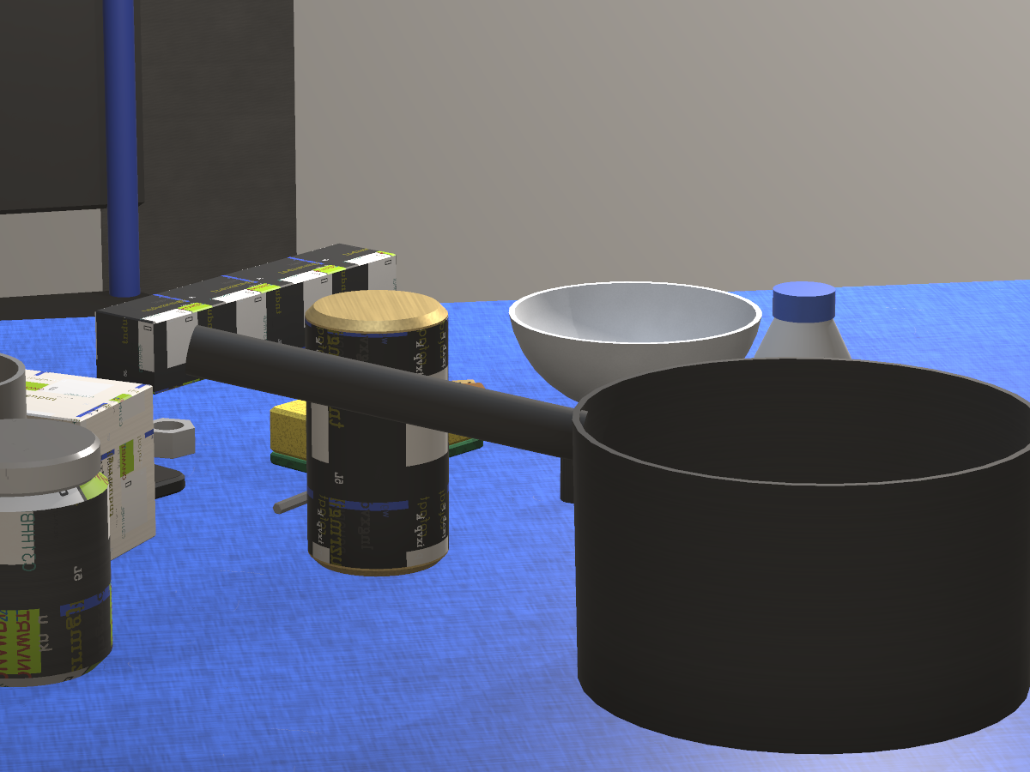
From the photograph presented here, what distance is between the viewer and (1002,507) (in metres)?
1.680

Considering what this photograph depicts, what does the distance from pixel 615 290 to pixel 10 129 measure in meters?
1.513

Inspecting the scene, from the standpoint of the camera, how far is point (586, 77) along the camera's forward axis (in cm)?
485.9

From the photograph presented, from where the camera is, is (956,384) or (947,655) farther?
(956,384)

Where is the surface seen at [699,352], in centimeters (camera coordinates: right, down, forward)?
(9.5, -1.7, 212.9)

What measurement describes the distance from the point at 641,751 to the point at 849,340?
2.218 feet

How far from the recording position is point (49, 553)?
1.733 m

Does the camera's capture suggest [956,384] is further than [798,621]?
Yes

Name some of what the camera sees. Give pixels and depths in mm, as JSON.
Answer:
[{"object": "can", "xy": [372, 459], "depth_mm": 1880}, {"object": "pot", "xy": [753, 562], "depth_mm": 1655}]

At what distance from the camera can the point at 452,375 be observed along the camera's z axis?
2.241 m

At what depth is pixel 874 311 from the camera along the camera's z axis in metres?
2.378

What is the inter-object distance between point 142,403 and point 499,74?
3.016 meters

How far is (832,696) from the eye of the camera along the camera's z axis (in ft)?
5.469

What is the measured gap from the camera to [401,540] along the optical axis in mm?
1892

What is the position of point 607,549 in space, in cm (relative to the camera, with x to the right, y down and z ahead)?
(3.8, 6.8, 170.2)

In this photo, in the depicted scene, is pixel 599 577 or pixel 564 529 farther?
pixel 564 529

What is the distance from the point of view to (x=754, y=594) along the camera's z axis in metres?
1.658

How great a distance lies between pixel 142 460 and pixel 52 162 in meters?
1.771
